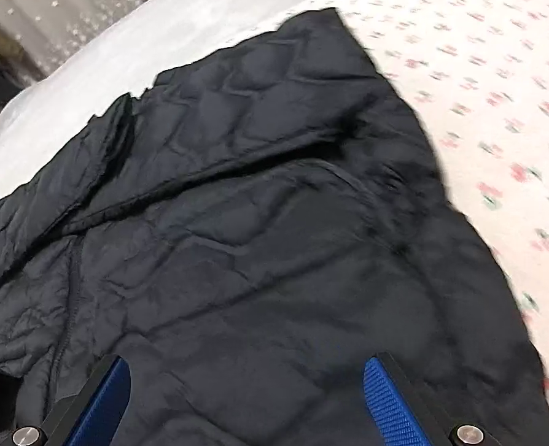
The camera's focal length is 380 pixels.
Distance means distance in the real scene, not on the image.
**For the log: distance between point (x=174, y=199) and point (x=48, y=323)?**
0.161 m

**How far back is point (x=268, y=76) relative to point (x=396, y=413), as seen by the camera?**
0.211 m

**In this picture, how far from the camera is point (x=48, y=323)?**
0.281 m

